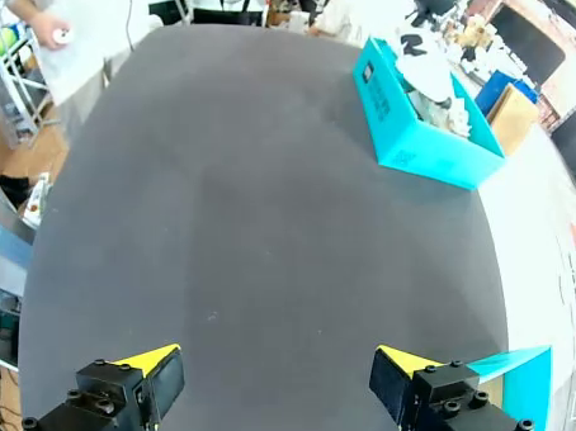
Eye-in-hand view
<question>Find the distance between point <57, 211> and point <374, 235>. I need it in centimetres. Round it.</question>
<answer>Around 57 centimetres.</answer>
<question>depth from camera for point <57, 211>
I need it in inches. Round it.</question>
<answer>Looks like 14 inches.</answer>
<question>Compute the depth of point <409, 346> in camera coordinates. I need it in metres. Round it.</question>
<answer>Looks like 0.36 metres.</answer>
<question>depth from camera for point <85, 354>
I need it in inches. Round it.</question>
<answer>Close to 10 inches.</answer>
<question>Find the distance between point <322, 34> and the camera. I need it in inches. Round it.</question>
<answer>I'd estimate 44 inches.</answer>
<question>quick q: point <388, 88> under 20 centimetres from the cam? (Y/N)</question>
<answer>N</answer>
